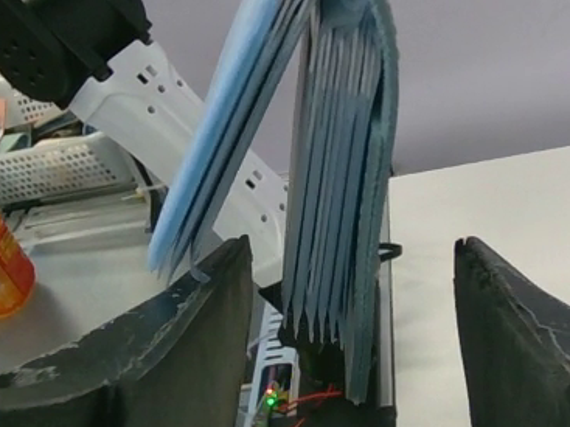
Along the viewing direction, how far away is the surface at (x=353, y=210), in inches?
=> 4.2 inches
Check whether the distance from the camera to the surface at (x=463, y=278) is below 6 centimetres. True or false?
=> false
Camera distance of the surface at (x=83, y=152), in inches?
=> 35.9 inches
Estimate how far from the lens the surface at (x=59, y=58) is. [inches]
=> 16.7 inches
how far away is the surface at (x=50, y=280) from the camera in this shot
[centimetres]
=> 83.7 centimetres
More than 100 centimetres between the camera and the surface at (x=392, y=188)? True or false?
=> false
